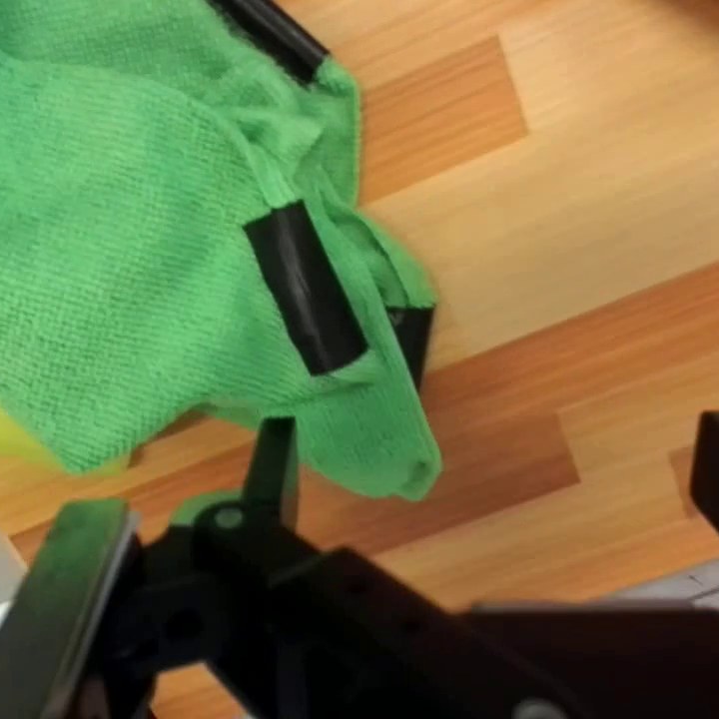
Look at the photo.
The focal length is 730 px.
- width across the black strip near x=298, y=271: 1.9 centimetres.
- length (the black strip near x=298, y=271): 4.7 centimetres.
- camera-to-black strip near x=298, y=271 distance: 20.5 centimetres.
